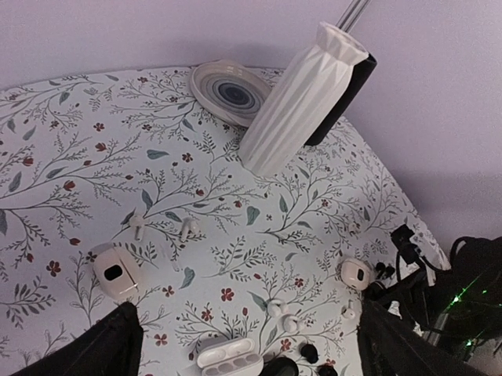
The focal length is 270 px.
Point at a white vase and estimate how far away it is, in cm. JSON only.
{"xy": [314, 81], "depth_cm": 28.6}
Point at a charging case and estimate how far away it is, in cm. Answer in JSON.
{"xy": [232, 358], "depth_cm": 23.9}
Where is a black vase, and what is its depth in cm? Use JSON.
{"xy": [363, 70], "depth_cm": 38.8}
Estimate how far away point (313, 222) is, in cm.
41.3
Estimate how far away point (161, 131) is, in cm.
38.9
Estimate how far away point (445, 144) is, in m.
0.536
